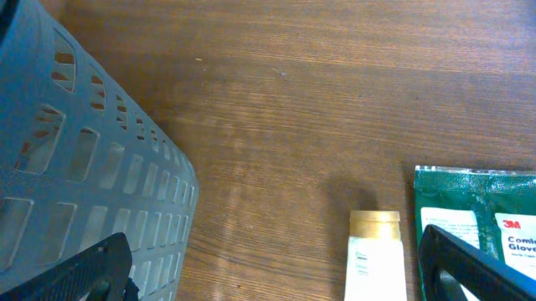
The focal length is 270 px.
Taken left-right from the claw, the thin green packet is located 0.213 metres to the right.
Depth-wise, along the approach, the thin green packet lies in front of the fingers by 0.158 metres.
